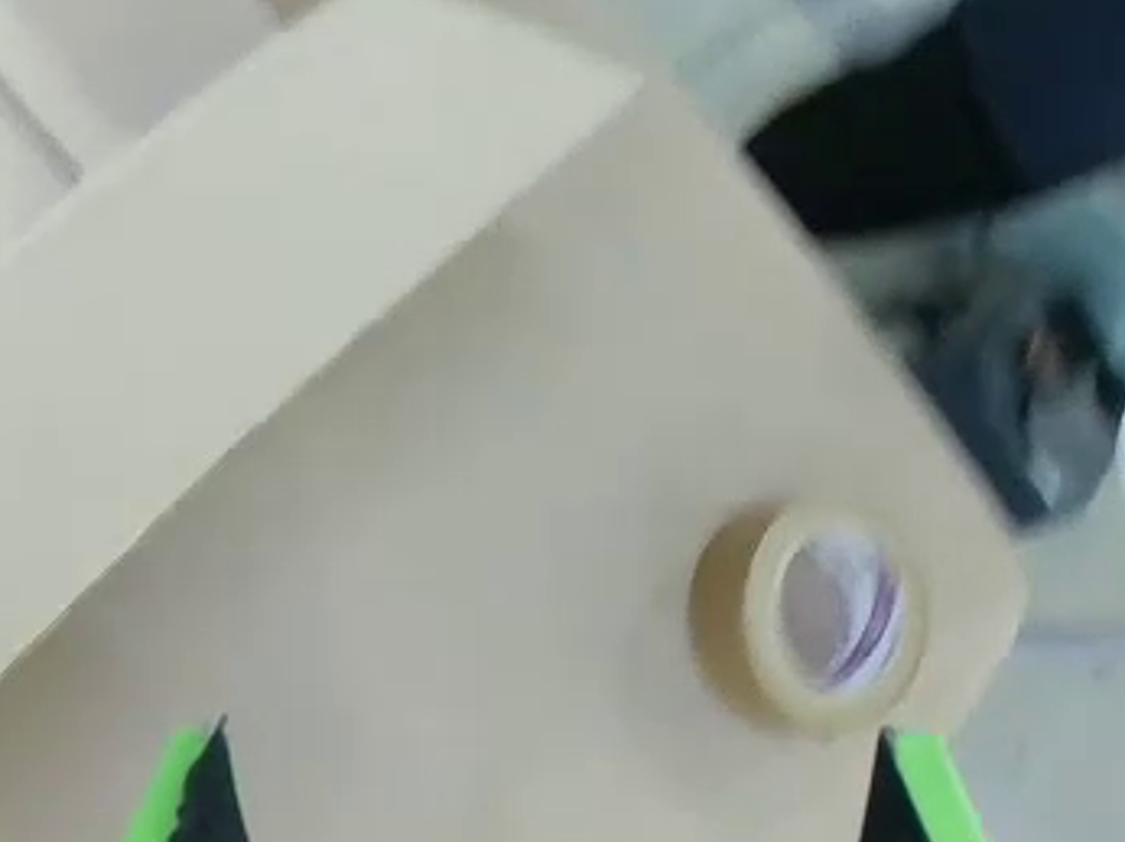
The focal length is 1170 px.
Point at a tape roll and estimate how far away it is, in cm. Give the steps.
Position in the image: (807, 609)
Opposite edges: (807, 508), (807, 729)
Size in pixels = 729 - 508 = 221 px
Physical size: about 10.3 cm
Depth = focal length * physical size / size in pixels = 1170 * 10.3 / 221 = 54.5 cm
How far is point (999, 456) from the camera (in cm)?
123.4
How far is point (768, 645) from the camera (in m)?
0.516
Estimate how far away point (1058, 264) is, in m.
1.333
